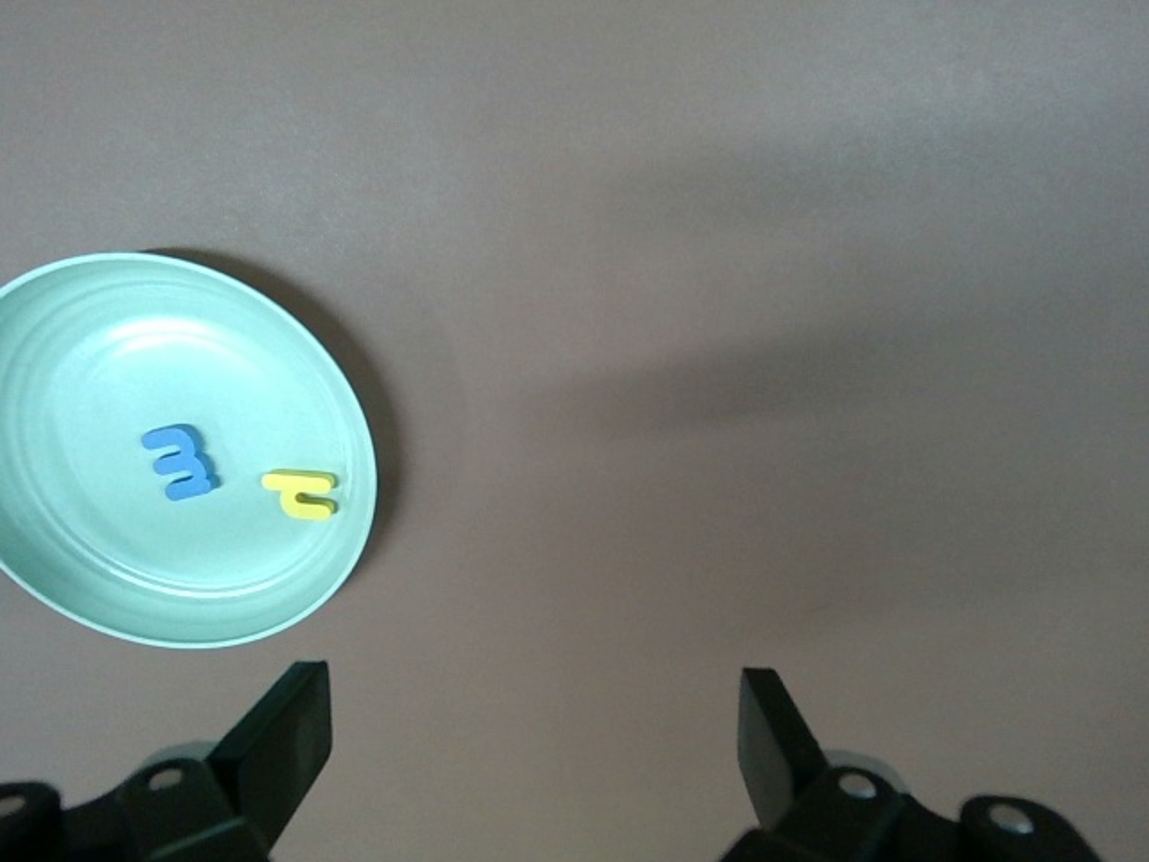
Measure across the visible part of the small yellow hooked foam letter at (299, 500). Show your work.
Physical size ≈ 2.4 cm
Opposite edges: (299, 471), (299, 518)
Size in pixels = 518 − 471 = 47 px
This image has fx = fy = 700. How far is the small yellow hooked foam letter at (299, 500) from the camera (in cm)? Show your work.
Depth = focal length × physical size ÷ size in pixels = 700 × 2.4 ÷ 47 = 35.7 cm
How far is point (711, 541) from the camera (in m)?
0.39
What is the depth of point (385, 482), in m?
0.36
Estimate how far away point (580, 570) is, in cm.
38.6
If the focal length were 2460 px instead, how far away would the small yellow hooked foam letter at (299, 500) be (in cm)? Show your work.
Depth = focal length × physical size ÷ size in pixels = 2460 × 2.4 ÷ 47 = 125.6 cm
